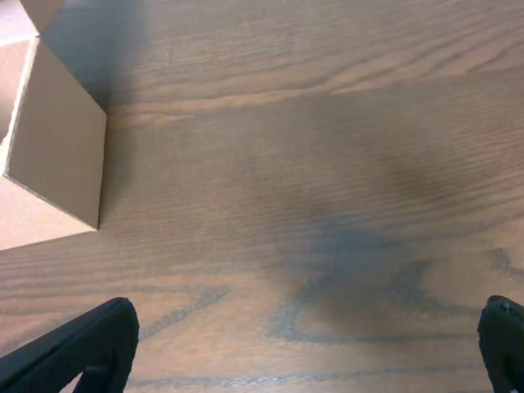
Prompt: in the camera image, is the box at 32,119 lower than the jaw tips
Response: no

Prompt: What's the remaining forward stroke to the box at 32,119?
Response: 18.2 centimetres

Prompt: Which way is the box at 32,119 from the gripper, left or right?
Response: left

